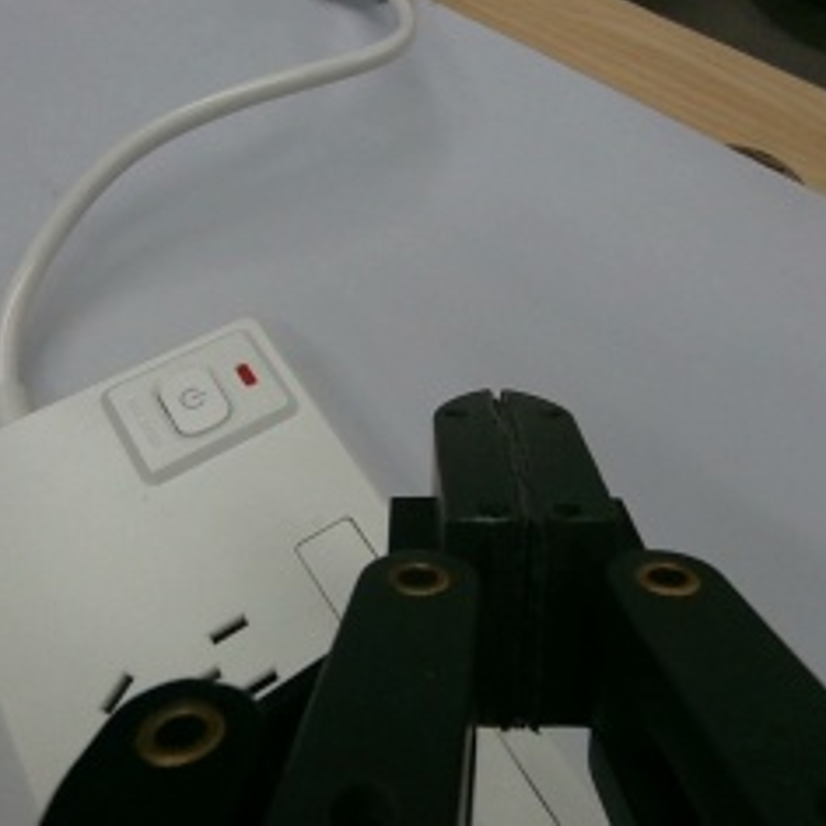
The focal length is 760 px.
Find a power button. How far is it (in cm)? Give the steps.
Location: (190, 397)
Endpoints: (169, 416), (216, 385)
Apparent size = √((216 - 169)² + (416 - 385)²) = 56 px
True size ≈ 1.3 cm
Distance = focal length · true size / apparent size = 760 · 1.3 / 56 = 17.6 cm
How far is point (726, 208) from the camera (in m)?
0.26
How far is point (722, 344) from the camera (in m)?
0.23
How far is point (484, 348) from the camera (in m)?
0.22
